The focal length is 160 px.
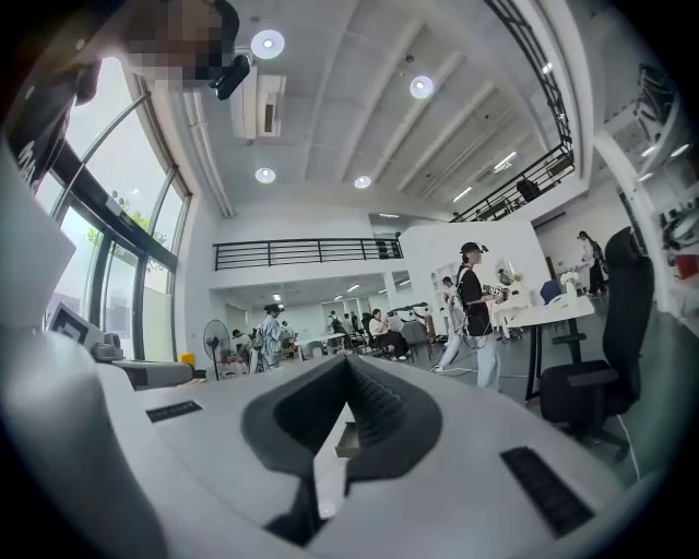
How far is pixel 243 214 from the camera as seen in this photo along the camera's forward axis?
441.5cm

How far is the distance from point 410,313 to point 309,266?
3.092 metres

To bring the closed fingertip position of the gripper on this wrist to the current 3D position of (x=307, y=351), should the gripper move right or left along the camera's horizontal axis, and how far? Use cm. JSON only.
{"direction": "left", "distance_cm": 90.6}

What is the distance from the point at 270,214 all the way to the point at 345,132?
339.0cm

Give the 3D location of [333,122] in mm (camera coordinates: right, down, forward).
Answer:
(-486, -4224, 3578)

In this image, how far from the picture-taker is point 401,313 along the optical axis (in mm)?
4444

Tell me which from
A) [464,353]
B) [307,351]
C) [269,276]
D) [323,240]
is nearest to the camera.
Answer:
[464,353]

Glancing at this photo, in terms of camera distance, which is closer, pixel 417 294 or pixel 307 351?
pixel 307 351

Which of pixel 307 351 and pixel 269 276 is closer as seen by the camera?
pixel 307 351

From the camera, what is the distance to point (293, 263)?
14.369ft

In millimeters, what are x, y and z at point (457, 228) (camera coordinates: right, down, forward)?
(2711, -1190, 3713)

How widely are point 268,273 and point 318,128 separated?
4276 mm

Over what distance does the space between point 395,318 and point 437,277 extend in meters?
1.617

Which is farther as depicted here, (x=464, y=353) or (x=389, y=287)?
(x=389, y=287)

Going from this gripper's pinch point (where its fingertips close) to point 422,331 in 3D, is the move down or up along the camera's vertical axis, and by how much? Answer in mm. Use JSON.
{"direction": "down", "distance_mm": 926}

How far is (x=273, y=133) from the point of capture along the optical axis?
2698 millimetres

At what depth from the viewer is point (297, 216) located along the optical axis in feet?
16.474

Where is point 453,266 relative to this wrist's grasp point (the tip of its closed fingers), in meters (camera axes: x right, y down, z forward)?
(2.630, -0.263, 3.705)

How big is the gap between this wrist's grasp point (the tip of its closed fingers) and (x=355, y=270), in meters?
4.883

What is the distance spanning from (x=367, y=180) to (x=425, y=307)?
418.3cm

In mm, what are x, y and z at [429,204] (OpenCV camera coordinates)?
(3885, -3489, 7333)

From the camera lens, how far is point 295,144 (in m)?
3.884

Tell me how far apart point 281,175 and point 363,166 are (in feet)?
9.427

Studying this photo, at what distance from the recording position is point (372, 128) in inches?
153.28

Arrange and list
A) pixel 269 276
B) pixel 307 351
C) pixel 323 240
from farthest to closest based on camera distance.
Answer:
pixel 323 240 → pixel 269 276 → pixel 307 351

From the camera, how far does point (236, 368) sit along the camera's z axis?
9.945 feet

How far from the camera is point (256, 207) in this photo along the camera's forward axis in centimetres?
461.1
